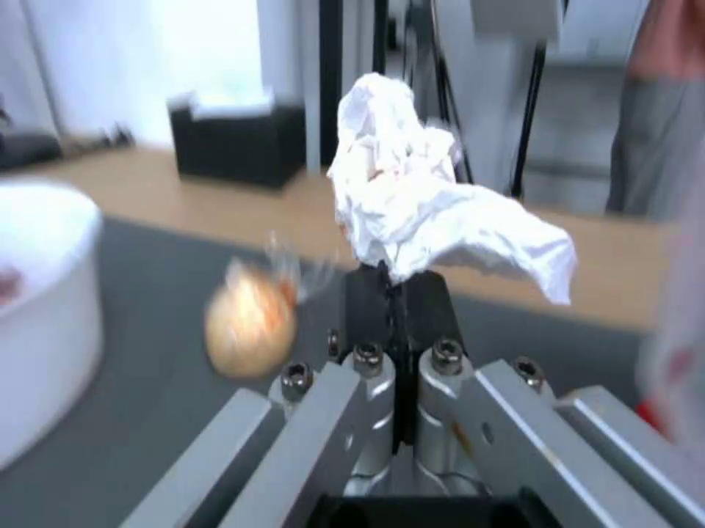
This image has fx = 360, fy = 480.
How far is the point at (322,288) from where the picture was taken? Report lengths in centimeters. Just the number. 42.5
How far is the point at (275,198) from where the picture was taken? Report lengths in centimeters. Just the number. 62.2
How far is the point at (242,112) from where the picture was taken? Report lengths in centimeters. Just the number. 60.4
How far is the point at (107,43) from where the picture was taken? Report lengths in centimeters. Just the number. 74.2
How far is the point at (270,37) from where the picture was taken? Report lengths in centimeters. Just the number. 71.0
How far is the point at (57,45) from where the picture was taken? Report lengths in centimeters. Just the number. 77.5
